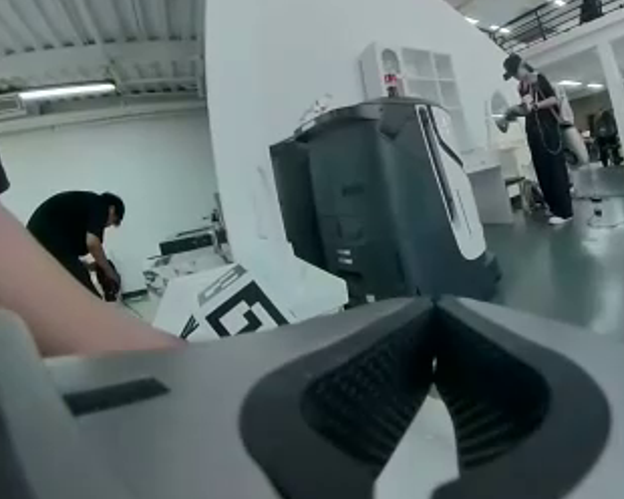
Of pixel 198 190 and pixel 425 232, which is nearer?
pixel 425 232

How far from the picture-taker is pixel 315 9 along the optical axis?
2203 millimetres

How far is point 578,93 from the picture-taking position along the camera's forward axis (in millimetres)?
4868

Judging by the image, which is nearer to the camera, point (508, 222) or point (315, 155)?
point (315, 155)

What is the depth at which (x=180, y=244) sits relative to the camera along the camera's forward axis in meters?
2.481

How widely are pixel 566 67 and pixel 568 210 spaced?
4891mm

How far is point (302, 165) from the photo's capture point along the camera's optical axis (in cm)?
161.5

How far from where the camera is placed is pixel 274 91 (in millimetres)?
2171

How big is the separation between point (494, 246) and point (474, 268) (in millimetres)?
1016

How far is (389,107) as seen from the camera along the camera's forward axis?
1.100 m

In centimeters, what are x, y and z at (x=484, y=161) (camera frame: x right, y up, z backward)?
(151.2, 73.9, -236.6)

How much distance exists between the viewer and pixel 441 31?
2678 mm

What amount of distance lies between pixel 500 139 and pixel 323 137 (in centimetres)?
284.6

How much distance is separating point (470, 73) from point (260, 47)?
9.092ft

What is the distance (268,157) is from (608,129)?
21.303 ft

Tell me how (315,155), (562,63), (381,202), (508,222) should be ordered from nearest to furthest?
(381,202) → (315,155) → (508,222) → (562,63)

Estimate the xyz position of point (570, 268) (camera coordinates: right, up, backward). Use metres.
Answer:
(1.347, -0.205, -1.300)

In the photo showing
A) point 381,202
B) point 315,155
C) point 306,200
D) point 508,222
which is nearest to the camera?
point 381,202

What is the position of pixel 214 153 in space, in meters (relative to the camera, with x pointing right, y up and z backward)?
(-0.451, 0.397, -1.395)

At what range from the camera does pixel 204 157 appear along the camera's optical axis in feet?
14.779

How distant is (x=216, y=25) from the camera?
1268 mm

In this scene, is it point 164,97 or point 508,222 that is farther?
point 164,97

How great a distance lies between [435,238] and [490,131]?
105.11 inches
